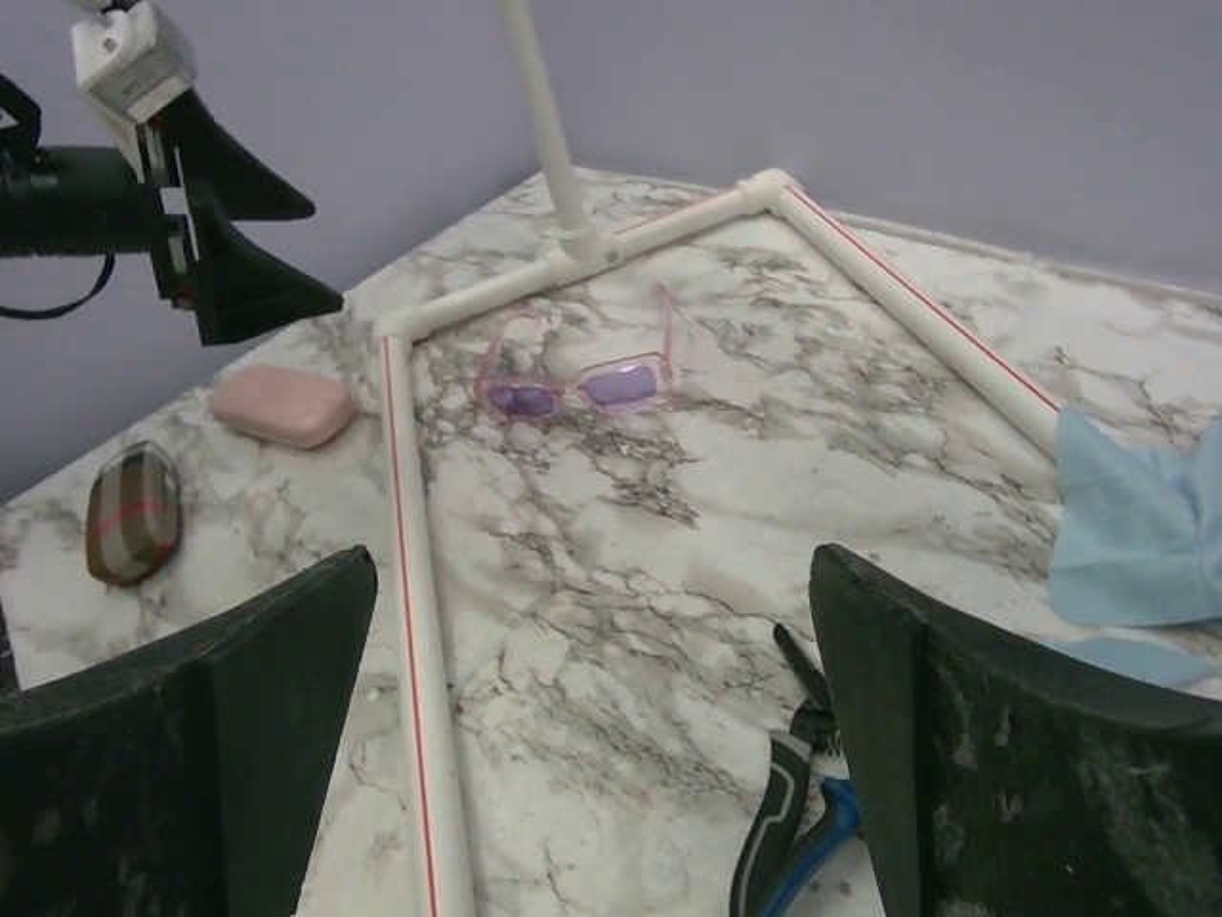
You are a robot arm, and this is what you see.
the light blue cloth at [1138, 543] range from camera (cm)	35.4
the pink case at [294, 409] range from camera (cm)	60.2
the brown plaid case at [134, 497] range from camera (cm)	56.1
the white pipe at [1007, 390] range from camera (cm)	43.8
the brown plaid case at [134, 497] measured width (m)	0.069
